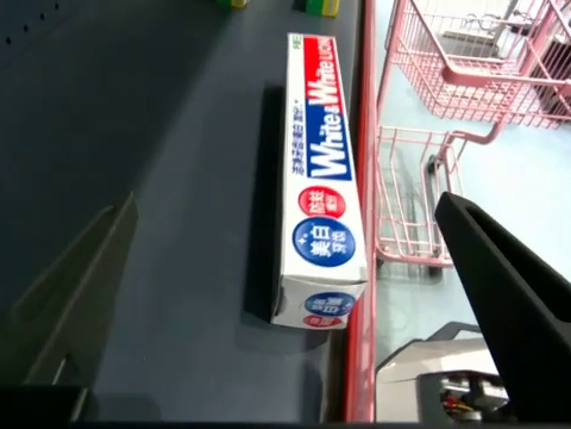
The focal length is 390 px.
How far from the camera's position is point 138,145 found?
26.1 cm

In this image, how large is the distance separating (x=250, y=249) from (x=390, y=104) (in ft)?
6.200

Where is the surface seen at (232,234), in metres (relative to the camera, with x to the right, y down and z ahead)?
(-0.031, 0.012, 0.220)

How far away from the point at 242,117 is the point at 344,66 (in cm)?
12.5

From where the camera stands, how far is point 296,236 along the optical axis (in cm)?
16.9

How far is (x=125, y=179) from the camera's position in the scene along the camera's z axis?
24.0 cm

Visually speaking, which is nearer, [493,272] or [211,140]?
[493,272]

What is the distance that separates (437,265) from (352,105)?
113.6 cm

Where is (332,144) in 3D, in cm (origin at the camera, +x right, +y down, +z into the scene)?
(2.5, -3.7, 21.3)

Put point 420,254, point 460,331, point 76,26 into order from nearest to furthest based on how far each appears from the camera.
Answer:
1. point 76,26
2. point 460,331
3. point 420,254

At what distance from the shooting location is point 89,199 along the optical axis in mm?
226

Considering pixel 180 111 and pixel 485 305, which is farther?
pixel 180 111

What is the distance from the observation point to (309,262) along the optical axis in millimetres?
161

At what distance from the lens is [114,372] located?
0.535 ft

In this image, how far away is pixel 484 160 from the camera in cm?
180.9

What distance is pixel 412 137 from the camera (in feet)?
6.040

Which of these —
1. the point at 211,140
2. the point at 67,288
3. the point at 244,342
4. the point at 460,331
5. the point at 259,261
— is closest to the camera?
the point at 67,288

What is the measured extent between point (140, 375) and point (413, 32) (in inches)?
44.04

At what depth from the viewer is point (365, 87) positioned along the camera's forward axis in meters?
0.334

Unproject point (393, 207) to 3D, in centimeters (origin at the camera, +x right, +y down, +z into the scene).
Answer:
(40.4, -2.1, 151.1)

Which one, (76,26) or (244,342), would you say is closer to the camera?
(244,342)

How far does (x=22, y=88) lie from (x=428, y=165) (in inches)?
64.87

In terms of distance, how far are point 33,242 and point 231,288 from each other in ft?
0.368
